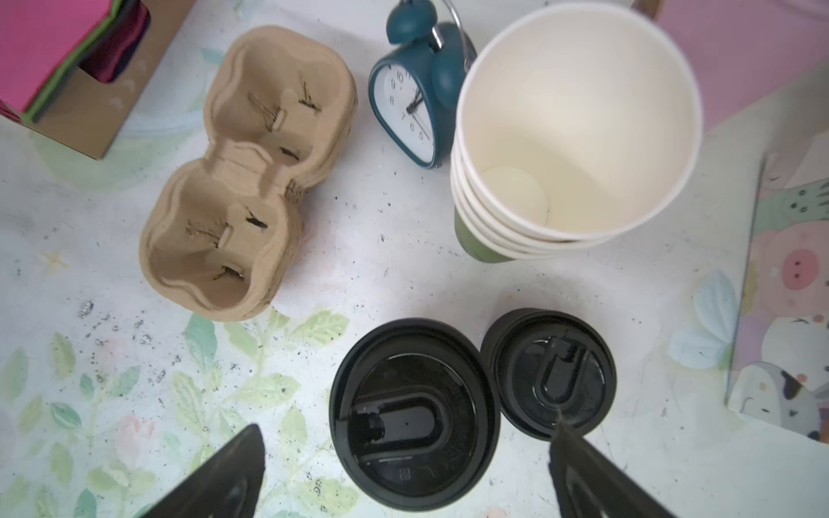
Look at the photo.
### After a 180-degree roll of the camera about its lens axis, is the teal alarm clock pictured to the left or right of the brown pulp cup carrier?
Left

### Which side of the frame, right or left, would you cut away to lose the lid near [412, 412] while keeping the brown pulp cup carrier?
Right

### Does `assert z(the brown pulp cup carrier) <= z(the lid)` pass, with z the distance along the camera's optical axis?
No

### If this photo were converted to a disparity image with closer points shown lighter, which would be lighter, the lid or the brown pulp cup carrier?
The lid

